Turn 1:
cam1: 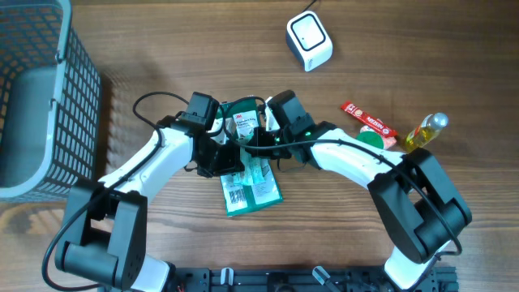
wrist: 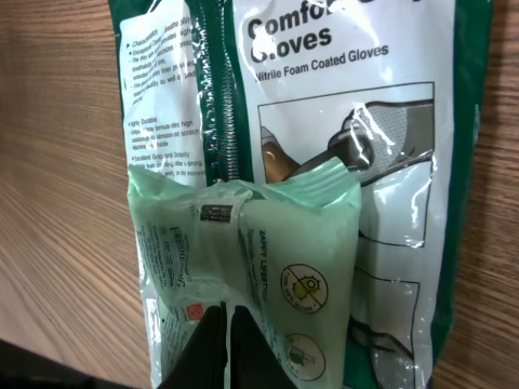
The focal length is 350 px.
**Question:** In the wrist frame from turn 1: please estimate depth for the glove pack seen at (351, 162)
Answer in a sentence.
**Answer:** The distance between the lens and the glove pack seen at (351, 162) is 96 mm.

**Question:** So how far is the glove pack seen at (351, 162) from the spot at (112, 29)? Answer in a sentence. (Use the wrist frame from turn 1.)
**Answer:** The estimated distance from the spot at (112, 29) to the glove pack seen at (351, 162) is 143 mm.

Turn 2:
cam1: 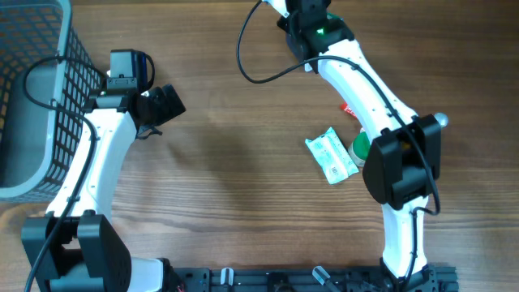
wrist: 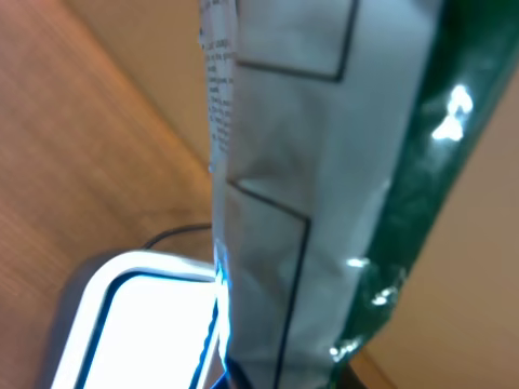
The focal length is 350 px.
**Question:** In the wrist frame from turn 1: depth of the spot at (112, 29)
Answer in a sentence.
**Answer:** The picture puts the spot at (112, 29) at a depth of 169 mm.

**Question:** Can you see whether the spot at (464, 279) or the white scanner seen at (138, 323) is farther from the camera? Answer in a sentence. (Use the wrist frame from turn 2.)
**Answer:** Between the spot at (464, 279) and the white scanner seen at (138, 323), the one lying at greater depth is the spot at (464, 279).

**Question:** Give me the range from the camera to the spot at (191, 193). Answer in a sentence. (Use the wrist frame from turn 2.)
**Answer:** The z-distance from the camera to the spot at (191, 193) is 339 mm.

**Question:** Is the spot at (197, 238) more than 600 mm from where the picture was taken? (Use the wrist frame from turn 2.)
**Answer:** No

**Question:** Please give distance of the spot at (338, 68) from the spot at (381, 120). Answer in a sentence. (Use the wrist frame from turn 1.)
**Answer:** The distance of the spot at (338, 68) from the spot at (381, 120) is about 18 mm.

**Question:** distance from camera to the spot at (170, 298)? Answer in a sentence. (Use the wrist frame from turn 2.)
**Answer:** The depth of the spot at (170, 298) is 213 mm.

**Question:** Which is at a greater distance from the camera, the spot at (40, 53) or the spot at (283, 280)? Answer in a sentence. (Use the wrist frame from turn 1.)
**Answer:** Of the spot at (40, 53) and the spot at (283, 280), the one sitting further away is the spot at (40, 53).

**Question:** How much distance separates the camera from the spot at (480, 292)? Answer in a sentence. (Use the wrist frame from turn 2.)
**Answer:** The spot at (480, 292) sits 278 mm from the camera.

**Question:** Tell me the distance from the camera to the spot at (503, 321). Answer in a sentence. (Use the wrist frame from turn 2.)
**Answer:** The spot at (503, 321) has a depth from the camera of 286 mm.

